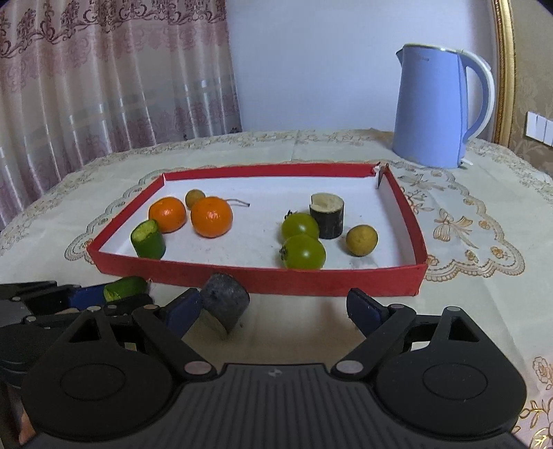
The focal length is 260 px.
### With the gripper opened to 0.073 meters, will the dark sugarcane chunk at (327, 206) fit between the fingers?
Yes

### What is the longest measurement of the dark sugarcane chunk at (327, 206) in meters? Number only.
0.047

### Is the red tray at (246, 253) farther from the camera than the blue kettle at (432, 133), or is it the other way around?
blue kettle

